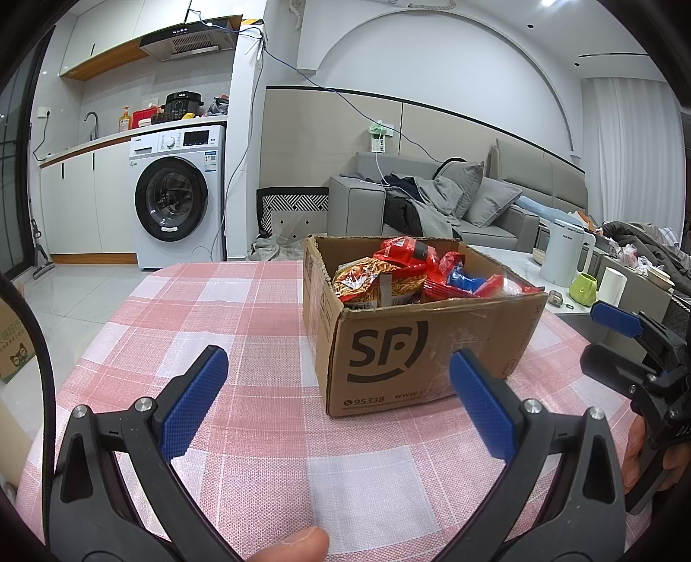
camera-nearest of the snack-filled cardboard box at (414, 346) and the checked tablecloth at (207, 311) ... the snack-filled cardboard box
viewer distance to the surface at (454, 327) ... 0.18 m
closest to lens, the surface at (208, 135) or the surface at (250, 170) ... the surface at (208, 135)
the surface at (231, 210) z distance from camera ... 1.53 m
